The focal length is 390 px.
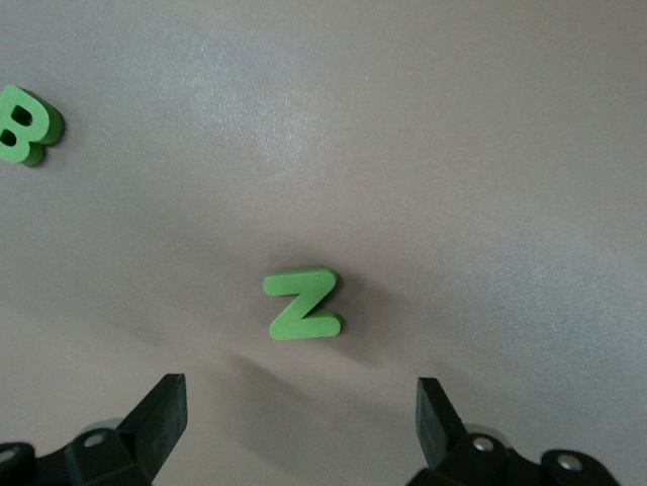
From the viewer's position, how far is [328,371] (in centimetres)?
18.4

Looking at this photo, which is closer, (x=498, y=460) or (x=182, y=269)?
(x=498, y=460)

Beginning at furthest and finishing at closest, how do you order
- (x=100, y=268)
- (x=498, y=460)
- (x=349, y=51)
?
(x=100, y=268), (x=349, y=51), (x=498, y=460)

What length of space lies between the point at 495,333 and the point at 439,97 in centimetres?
10.7

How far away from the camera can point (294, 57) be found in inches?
6.53

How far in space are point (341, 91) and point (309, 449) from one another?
0.167 metres

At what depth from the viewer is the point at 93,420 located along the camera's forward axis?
0.196 metres

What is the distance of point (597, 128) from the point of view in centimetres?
16.2

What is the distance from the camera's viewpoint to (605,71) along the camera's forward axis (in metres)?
0.159

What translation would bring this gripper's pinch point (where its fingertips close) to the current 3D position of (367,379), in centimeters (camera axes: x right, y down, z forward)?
(2.9, 0.0, 1.9)

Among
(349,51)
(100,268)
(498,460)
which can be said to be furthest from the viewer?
(100,268)

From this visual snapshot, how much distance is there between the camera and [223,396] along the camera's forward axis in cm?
19.0

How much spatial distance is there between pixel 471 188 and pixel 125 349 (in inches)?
7.02

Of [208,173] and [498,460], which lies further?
[208,173]

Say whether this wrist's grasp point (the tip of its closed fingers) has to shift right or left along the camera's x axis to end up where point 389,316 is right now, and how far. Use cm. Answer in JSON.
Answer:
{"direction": "right", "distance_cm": 3.9}

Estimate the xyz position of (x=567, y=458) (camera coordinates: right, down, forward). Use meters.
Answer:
(0.060, 0.052, 0.096)

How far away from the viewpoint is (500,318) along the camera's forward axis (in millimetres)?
175

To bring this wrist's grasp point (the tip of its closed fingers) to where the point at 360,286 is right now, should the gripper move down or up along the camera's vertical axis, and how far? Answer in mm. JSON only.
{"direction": "up", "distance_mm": 45}

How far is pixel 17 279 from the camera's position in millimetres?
188

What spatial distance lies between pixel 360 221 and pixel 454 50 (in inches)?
3.18

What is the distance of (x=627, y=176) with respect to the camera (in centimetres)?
16.4

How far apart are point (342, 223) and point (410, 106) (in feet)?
0.188

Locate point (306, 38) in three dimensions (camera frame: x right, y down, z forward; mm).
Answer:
(-8, -88, 164)

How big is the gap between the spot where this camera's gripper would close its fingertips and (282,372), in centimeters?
2.4

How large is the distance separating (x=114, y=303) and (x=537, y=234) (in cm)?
19.7

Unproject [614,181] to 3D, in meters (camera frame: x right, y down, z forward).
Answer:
(0.122, -0.028, 0.164)

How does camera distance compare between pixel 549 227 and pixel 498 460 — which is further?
pixel 549 227
